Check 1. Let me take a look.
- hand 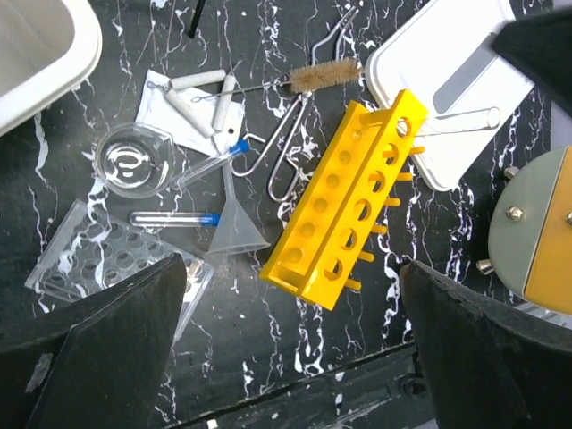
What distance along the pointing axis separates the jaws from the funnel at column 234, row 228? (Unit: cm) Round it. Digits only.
15

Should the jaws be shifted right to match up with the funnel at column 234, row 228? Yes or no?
No

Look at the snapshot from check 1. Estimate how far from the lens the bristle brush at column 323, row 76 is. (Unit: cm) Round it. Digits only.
42

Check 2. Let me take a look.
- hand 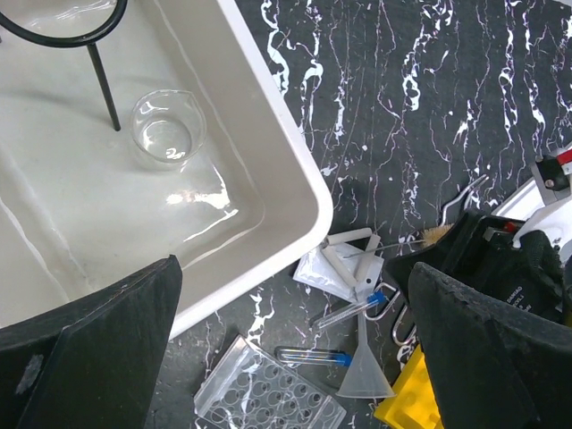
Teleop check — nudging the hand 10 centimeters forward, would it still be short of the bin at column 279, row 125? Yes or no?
Yes

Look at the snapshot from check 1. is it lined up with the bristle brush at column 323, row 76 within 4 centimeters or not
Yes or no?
No

